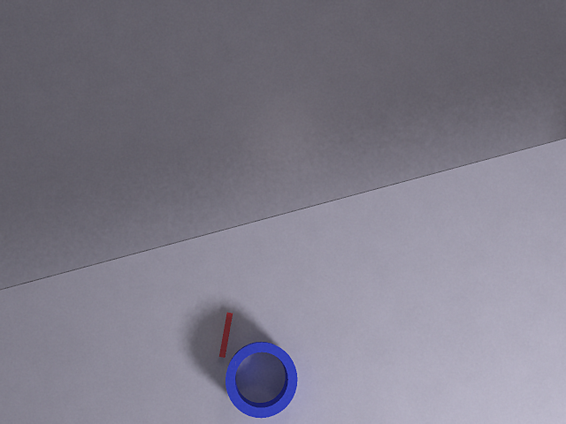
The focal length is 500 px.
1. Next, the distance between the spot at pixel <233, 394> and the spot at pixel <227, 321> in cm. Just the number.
10.9
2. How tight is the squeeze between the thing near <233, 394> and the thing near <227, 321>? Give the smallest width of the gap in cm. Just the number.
1.0
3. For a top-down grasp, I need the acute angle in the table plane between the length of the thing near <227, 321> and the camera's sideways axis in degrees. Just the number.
81
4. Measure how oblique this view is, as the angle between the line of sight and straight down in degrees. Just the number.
14
